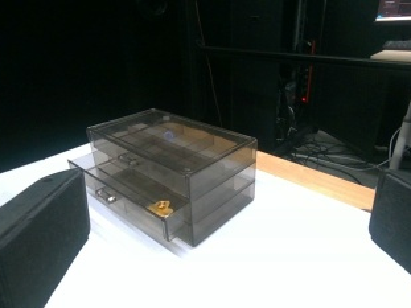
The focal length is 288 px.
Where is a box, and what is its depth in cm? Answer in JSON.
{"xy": [172, 175], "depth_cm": 32.7}
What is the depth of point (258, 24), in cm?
159.2
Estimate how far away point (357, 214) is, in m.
0.414
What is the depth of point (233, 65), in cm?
186.2
